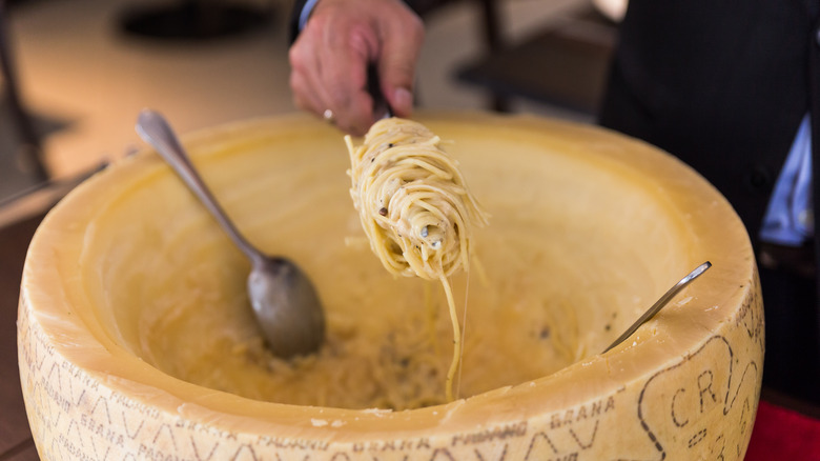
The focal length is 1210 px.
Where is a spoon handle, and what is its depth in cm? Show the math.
Position in the image: (188, 173)
Edges: (140, 112), (255, 261)
Apparent size = sqrt((255 - 140)**2 + (261 - 112)**2) = 188 px
Real size ~ 11.4 cm
Distance = focal length * real size / apparent size = 1210 * 11.4 / 188 = 73.4 cm
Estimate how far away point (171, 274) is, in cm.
73.1
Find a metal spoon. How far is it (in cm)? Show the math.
Position in the image: (267, 274)
Edges: (143, 112), (315, 349)
Apparent size = sqrt((315 - 143)**2 + (349 - 112)**2) = 293 px
Real size ~ 18.2 cm
Distance = focal length * real size / apparent size = 1210 * 18.2 / 293 = 75.2 cm
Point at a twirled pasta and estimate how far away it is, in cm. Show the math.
Position in the image: (414, 206)
Edges: (383, 120), (450, 398)
Apparent size = sqrt((450 - 383)**2 + (398 - 120)**2) = 286 px
Real size ~ 16.0 cm
Distance = focal length * real size / apparent size = 1210 * 16.0 / 286 = 67.7 cm
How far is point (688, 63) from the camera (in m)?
0.836
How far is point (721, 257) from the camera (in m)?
0.620
